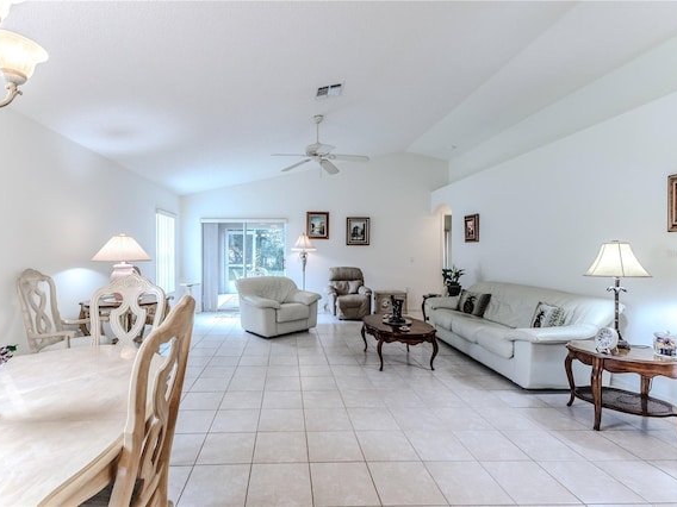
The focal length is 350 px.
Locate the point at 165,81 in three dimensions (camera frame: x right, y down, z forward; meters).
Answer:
(-1.42, -1.41, 2.83)

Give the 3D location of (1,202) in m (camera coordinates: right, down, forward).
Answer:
(-2.66, -0.40, 2.68)

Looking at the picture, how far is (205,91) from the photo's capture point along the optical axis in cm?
317

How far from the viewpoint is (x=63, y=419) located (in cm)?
111

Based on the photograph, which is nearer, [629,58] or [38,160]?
[38,160]

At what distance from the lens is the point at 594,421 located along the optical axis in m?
2.78

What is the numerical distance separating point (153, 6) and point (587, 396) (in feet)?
13.6

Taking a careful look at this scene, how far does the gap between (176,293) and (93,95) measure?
16.5 ft

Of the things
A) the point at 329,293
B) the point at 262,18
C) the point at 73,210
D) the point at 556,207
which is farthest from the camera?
the point at 329,293

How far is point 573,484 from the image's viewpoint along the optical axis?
2.05 meters

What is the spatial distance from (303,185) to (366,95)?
3.62 m

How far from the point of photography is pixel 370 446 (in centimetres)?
239

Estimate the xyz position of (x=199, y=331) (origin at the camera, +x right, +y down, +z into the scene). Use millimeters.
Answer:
(-2305, 1295, 5742)

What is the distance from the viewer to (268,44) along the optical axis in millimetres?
2688

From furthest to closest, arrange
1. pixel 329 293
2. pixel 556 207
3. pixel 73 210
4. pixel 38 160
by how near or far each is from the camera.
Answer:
pixel 329 293
pixel 556 207
pixel 73 210
pixel 38 160

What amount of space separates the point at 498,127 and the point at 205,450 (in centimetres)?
600

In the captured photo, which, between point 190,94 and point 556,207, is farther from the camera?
point 556,207

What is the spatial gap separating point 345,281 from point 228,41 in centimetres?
533

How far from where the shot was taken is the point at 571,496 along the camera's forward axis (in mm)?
1946

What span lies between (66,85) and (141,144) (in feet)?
5.16

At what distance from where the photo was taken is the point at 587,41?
3.39 metres

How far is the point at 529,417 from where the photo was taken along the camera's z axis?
290cm
